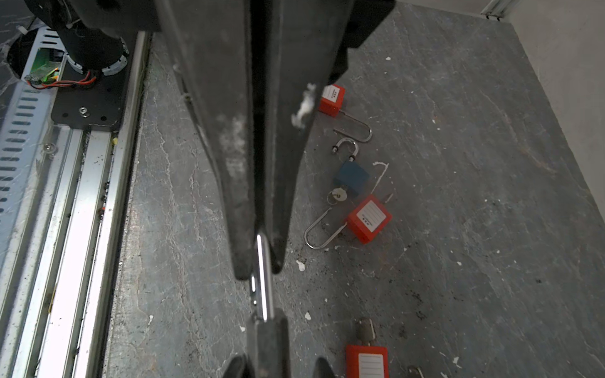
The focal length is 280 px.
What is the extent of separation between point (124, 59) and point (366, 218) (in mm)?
359

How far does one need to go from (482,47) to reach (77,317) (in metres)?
0.766

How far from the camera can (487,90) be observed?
0.550 metres

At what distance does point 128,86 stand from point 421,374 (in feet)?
1.536

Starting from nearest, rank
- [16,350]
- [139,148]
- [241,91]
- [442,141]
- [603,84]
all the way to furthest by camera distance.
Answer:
[241,91]
[16,350]
[139,148]
[442,141]
[603,84]

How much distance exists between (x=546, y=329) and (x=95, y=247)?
0.551m

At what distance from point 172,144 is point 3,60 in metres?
0.222

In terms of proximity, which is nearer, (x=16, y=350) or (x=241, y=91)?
(x=241, y=91)

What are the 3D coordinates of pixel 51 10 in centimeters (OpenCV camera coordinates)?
(-23.3, -15.5, 25.3)

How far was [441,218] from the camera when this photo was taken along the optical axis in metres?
0.404

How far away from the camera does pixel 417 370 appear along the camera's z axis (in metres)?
0.295

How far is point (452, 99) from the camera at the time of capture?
515 millimetres

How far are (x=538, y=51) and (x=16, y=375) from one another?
0.927 metres

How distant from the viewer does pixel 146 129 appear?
340mm

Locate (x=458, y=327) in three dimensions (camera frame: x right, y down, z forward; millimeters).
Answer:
(187, 158, 345)

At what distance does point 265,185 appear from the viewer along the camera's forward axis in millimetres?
86

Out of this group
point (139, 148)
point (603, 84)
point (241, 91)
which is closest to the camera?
point (241, 91)

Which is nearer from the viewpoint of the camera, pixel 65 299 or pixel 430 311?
pixel 65 299

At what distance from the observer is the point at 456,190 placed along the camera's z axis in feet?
1.418

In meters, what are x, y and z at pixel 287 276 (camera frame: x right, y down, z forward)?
(-0.019, 0.093, 0.312)

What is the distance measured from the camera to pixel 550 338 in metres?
0.374

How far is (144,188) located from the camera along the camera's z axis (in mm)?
308

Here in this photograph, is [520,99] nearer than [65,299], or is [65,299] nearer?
[65,299]
